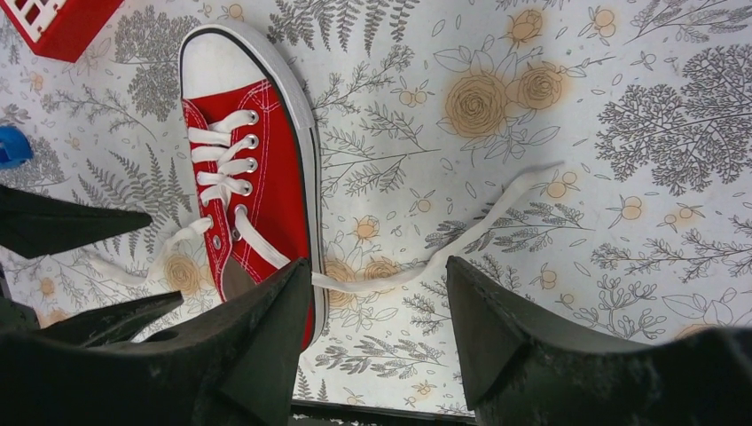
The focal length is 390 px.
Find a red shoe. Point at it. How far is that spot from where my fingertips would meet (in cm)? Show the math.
Where the fingertips would meet: at (377, 264), depth: about 14.9 cm
Red shoe: at (246, 110), depth: about 25.4 cm
Forward = object depth - fingertip depth = 25.4 - 14.9 = 10.5 cm
Right of the fingertips: about -8.7 cm
Down from the fingertips: about -8.9 cm
Straight-line distance = sqrt(forward^2 + right^2 + down^2) = sqrt(10.5^2 + (-8.7)^2 + (-8.9)^2) = 16.3 cm
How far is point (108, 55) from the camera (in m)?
0.328
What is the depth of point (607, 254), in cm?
25.3
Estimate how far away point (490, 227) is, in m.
0.269
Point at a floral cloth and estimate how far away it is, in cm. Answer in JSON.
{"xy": [468, 90], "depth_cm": 25.8}
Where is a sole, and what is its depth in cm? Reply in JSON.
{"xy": [249, 39], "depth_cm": 25.4}
